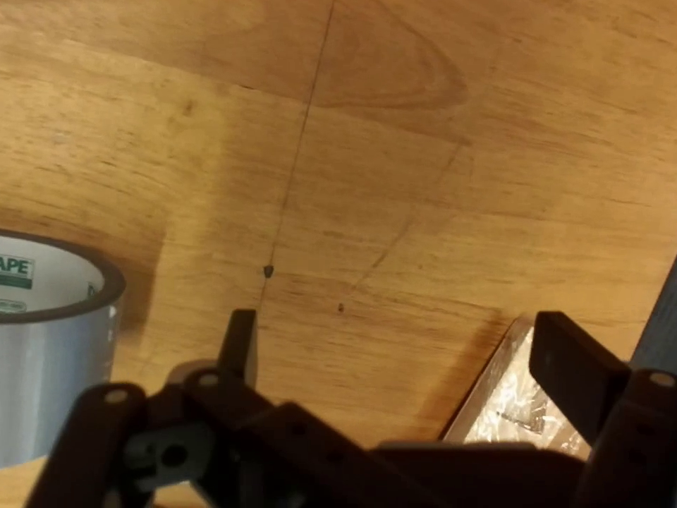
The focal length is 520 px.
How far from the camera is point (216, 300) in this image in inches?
9.41

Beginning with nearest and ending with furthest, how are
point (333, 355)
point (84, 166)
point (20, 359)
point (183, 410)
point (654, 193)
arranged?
1. point (183, 410)
2. point (20, 359)
3. point (84, 166)
4. point (333, 355)
5. point (654, 193)

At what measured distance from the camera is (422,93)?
239 mm

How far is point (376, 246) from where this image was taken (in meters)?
0.25

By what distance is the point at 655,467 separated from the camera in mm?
86

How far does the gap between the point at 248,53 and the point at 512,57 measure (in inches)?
4.81

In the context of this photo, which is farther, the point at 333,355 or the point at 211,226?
the point at 333,355

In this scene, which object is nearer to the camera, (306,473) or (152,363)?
(306,473)

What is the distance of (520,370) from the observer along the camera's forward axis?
0.925 feet

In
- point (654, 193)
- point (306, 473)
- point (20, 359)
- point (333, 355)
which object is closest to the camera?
point (306, 473)

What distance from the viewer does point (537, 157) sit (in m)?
0.27

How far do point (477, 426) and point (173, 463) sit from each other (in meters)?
0.21

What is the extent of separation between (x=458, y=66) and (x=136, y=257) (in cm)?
16.9

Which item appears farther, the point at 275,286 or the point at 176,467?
the point at 275,286

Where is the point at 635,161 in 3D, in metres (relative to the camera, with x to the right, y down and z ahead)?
(0.153, -0.048, 0.282)

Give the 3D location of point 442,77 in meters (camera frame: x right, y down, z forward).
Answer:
(0.047, -0.080, 0.240)

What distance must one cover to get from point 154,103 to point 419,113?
0.12m

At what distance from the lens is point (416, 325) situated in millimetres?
274

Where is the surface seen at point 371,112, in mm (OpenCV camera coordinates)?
(15, -64, 235)

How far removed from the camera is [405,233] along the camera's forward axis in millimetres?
257

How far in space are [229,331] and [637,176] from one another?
0.24 m

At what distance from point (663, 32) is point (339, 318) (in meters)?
0.21

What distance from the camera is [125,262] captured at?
22.2cm
